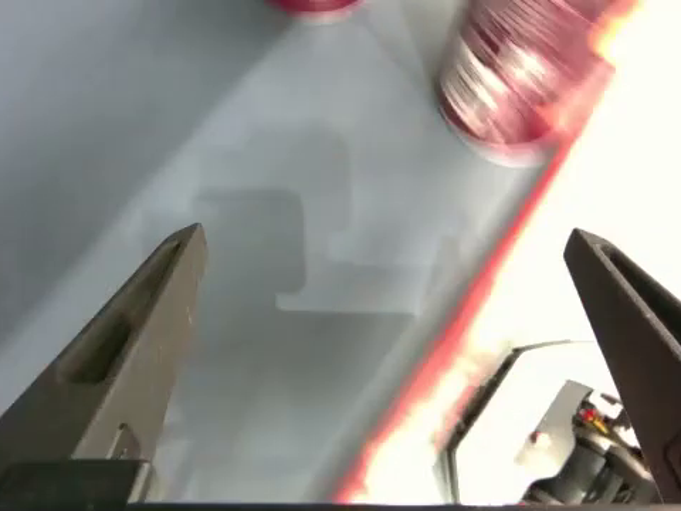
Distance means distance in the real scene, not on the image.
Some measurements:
Can you estimate how far point (290, 84) is from point (109, 56)?
Answer:
3.8 inches
distance point (410, 216) and point (504, 179)
Answer:
1.9 inches
Who's closer to the camera, point (410, 216) or point (109, 56)?
Answer:
Point (410, 216)
Point (346, 151) is how far from point (280, 118)?
Answer:
1.5 inches
In this picture, how far from the camera is point (136, 139)?
Answer:
8.8 inches
how far away is point (346, 151) from the camera in this shot
Answer:
8.5 inches
What's the depth to point (290, 84)?
Answer:
9.0 inches
